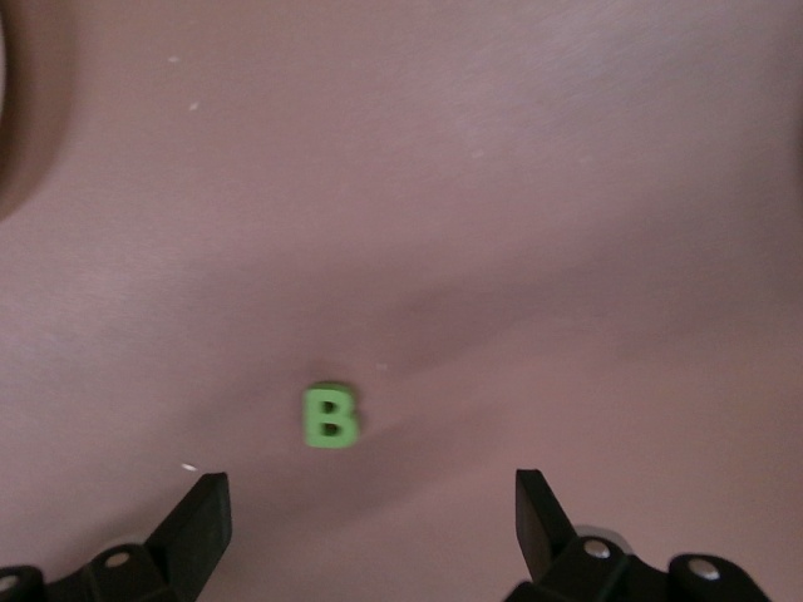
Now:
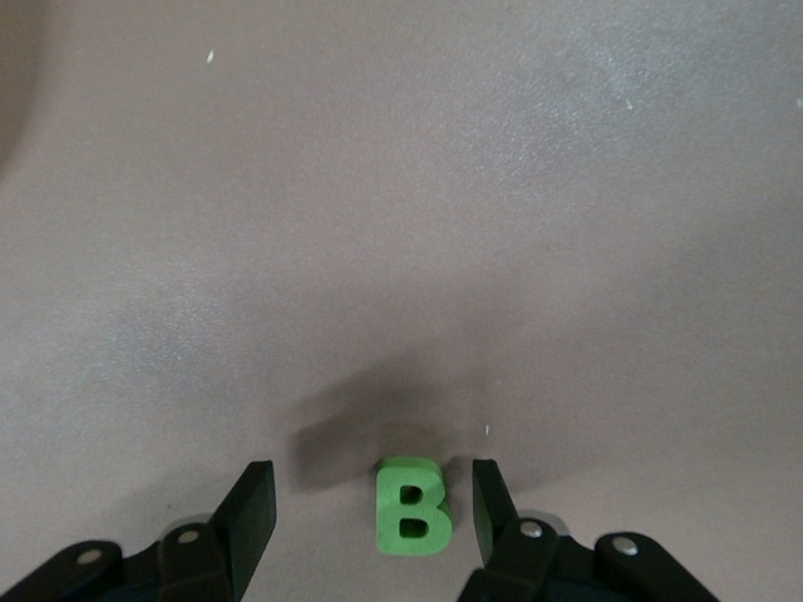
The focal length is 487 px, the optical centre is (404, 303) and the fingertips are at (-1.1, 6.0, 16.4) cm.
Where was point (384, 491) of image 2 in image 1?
[308, 405]
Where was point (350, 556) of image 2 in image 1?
[287, 449]
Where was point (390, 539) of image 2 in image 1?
[315, 437]
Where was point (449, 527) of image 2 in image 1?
[357, 429]
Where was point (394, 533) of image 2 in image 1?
[317, 433]
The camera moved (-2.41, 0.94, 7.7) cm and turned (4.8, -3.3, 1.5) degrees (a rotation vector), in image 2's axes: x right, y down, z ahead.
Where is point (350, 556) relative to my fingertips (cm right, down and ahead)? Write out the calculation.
Same point in image 1: (287, 449)
Lens distortion: small
Without the rotation = (287, 449) rotated by (-4.8, 3.3, -1.5) degrees = (318, 495)
Parallax in y = 495 - 556 = -61 px
Pixels from centre = 495 - 303 = 192 px
Depth = (focal length * move down - pixels from centre * move ahead) / parallax = (487 * 0.94 - 192 * 7.7) / (-61) = (457.78 - 1478.4) / (-61) = -1020.62 / (-61) = 16.7 cm
Right of the camera = (x - centre x) * depth / focal length = (350 - 404) * 16.7 / 487 = -1.9 cm
Down from the camera = (y - centre y) * depth / focal length = (556 - 303) * 16.7 / 487 = 8.7 cm
Offset = (right, down, depth) - fingertips = (-1.9, 8.7, 16.7) - (-1.1, 6.0, 16.4) = (-0.8, 2.7, 0.3) cm
Between the fingers? no
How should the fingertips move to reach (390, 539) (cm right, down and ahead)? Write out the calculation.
Same point in image 1: (315, 437)
Lens distortion: small
Without the rotation = (315, 437) rotated by (-4.8, 3.3, -1.5) degrees = (346, 483)
Parallax in y = 483 - 539 = -56 px
Pixels from centre = 483 - 303 = 180 px
Depth = (focal length * move down - pixels from centre * move ahead) / parallax = (487 * 0.94 - 180 * 7.7) / (-56) = (457.78 - 1386) / (-56) = -928.22 / (-56) = 16.6 cm
Right of the camera = (x - centre x) * depth / focal length = (390 - 404) * 16.6 / 487 = -0.5 cm
Down from the camera = (y - centre y) * depth / focal length = (539 - 303) * 16.6 / 487 = 8.0 cm
Offset = (right, down, depth) - fingertips = (-0.5, 8.0, 16.6) - (-1.1, 6.0, 16.4) = (0.6, 2.0, 0.2) cm
Between the fingers? no
